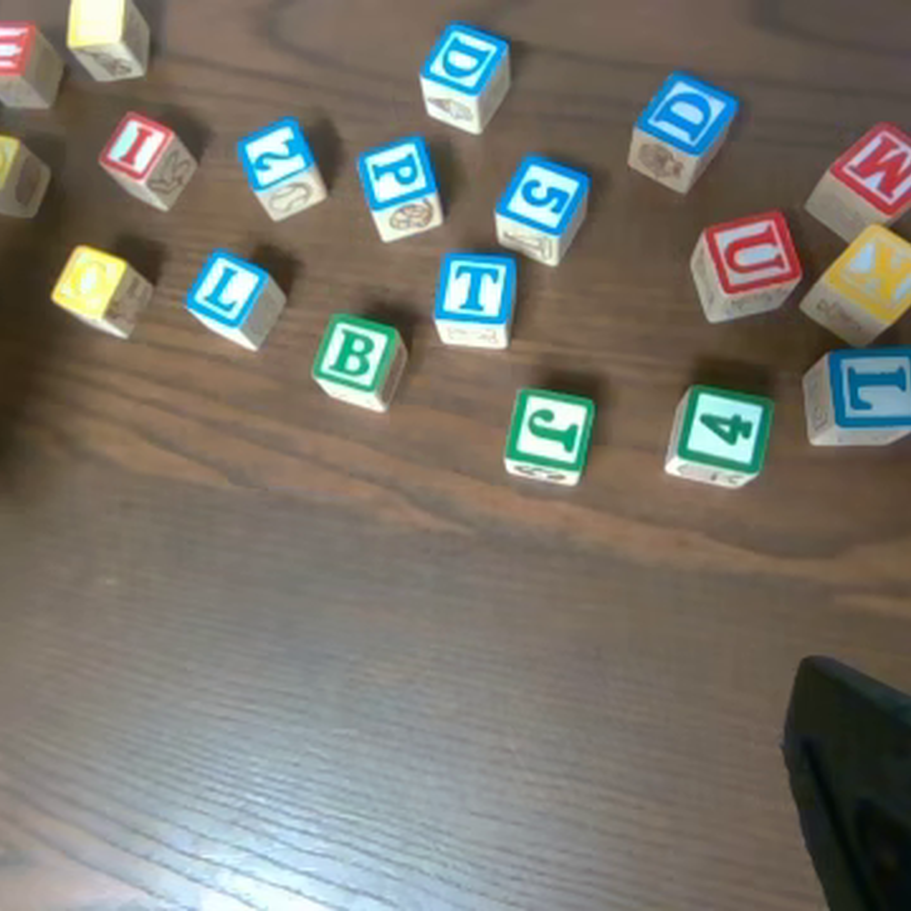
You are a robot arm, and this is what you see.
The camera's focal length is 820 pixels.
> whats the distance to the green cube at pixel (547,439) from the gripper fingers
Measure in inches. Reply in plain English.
About 9.5 in straight-line.
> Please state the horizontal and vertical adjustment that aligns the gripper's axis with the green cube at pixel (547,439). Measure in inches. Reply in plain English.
You'd move 3.1 in to the right and 2.2 in down.
